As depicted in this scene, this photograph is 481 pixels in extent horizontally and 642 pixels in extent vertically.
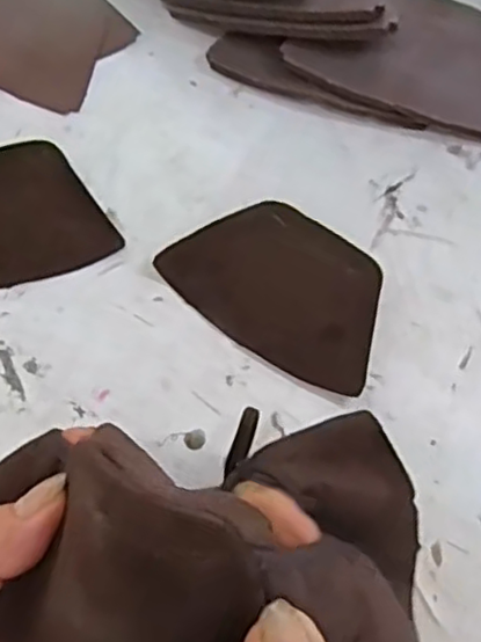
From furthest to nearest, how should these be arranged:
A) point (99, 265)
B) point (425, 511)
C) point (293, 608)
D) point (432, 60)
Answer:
point (432, 60) > point (99, 265) > point (425, 511) > point (293, 608)

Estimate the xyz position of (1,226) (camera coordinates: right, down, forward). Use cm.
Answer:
(-11.6, -4.5, 35.8)

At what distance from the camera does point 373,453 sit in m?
0.257

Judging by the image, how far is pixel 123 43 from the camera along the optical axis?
0.413m

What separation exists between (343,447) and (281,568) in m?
0.092

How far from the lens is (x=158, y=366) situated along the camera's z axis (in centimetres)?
34.2

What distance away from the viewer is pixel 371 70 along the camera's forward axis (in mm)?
400

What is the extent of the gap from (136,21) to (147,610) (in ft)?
1.114

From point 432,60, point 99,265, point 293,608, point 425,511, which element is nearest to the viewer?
point 293,608

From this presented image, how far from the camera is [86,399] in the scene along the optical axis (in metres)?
0.333

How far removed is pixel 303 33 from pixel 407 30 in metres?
0.056

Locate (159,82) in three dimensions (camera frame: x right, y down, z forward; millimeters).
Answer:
(-44, -126, 405)

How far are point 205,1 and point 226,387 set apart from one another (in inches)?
8.25

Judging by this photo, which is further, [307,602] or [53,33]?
[53,33]

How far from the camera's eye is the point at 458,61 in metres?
0.403

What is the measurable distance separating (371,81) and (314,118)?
34 millimetres

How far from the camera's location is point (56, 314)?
1.149 ft

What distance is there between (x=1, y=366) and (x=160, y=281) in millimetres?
85

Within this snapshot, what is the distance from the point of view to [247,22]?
1.319 ft

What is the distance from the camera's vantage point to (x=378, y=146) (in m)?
0.394

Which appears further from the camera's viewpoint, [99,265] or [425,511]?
[99,265]

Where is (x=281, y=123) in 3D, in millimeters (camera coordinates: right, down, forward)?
(20, -102, 397)
